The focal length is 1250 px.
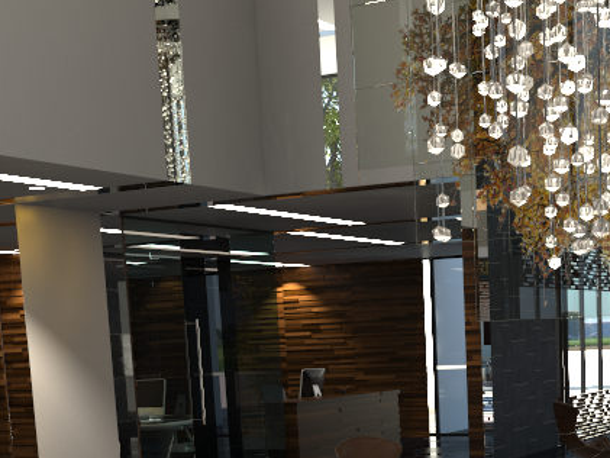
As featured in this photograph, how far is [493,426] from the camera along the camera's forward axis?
9.92 m

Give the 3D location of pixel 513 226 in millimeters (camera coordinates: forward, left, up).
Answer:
(8968, -1459, 21)

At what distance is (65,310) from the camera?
37.7 ft

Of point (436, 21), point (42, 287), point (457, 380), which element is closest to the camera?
point (436, 21)

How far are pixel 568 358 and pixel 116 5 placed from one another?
13.6 feet

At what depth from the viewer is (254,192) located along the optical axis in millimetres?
10973

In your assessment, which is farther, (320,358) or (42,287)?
(320,358)

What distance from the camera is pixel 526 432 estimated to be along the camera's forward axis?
385 inches

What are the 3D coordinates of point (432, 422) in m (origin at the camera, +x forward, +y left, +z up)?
(19.94, -2.02, -3.01)

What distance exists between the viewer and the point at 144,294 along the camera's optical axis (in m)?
12.4

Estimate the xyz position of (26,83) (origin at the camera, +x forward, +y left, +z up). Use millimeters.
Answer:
(8781, 1769, 872)

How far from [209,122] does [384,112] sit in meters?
1.65

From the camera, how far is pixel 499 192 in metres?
9.04

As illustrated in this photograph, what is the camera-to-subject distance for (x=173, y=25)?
33.6ft

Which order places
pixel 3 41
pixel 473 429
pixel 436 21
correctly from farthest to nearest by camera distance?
pixel 473 429 > pixel 3 41 > pixel 436 21

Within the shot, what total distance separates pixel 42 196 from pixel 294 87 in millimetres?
2238

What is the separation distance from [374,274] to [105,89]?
1141 centimetres

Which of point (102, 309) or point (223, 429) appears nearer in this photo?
point (102, 309)

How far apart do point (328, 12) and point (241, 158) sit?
1345 mm

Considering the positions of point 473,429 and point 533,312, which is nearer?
point 533,312

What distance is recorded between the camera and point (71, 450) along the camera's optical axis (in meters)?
11.3

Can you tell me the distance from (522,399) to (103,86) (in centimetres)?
383

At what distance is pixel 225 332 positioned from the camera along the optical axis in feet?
44.4
